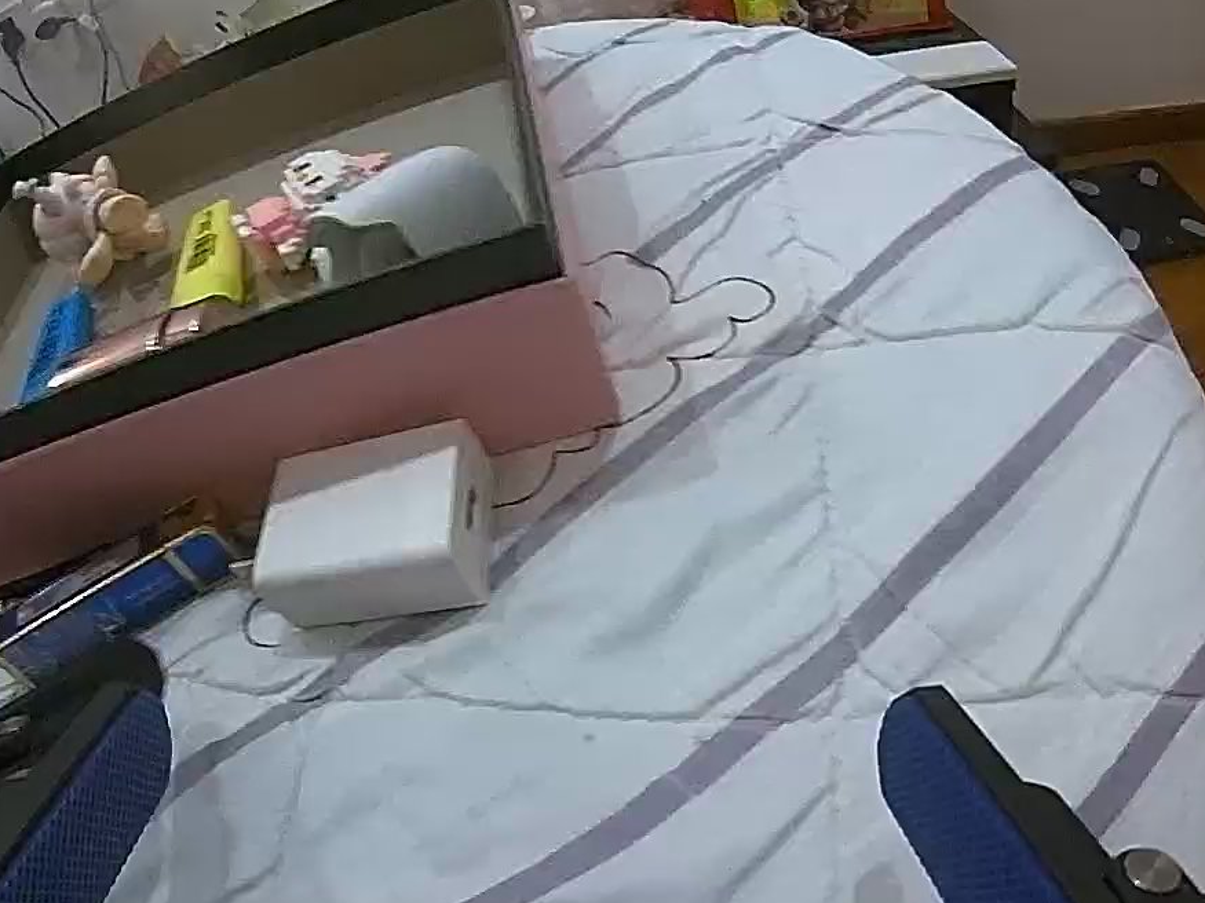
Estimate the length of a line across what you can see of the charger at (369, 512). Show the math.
Physical span ≈ 4.2 cm
Edges: (358, 442), (386, 620)
Span in the image = sqrt((386 - 358)^2 + (620 - 442)^2) = 180 px
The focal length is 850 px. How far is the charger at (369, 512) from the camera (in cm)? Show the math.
Distance from the camera = focal length * physical span / span in the image = 850 * 4.2 / 180 = 19.8 cm
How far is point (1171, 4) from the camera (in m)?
1.011
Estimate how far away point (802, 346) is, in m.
0.205
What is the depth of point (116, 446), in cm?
20.3
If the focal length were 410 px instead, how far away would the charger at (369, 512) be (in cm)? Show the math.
Distance from the camera = focal length * physical span / span in the image = 410 * 4.2 / 180 = 9.6 cm
